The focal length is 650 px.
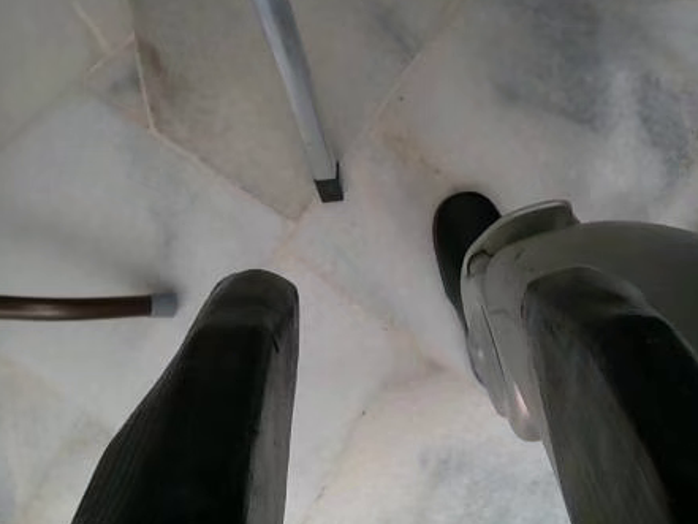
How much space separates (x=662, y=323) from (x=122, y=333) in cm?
64.9

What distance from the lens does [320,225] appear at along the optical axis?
2.054 feet

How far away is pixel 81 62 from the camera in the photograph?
632 mm

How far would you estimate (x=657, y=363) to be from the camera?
0.07 metres

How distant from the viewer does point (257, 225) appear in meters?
0.63

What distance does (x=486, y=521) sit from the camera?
63.9 centimetres

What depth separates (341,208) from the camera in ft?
2.04

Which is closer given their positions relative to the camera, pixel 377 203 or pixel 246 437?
pixel 246 437

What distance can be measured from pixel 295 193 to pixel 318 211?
0.03 metres

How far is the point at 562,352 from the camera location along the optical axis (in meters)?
0.08

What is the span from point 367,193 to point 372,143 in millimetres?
49

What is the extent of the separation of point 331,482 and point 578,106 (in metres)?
0.44

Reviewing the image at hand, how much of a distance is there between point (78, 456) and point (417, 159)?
1.542 feet

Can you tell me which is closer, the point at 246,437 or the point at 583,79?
the point at 246,437

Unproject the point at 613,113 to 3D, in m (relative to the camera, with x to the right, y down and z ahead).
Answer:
(0.248, -0.139, 0.588)

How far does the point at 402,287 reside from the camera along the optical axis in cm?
62.4

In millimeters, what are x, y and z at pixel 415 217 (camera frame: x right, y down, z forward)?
(65, -43, 616)

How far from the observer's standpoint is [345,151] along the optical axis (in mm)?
615

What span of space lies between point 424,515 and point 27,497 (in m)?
0.42

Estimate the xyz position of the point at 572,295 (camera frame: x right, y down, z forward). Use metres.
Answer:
(0.031, 0.005, 0.088)
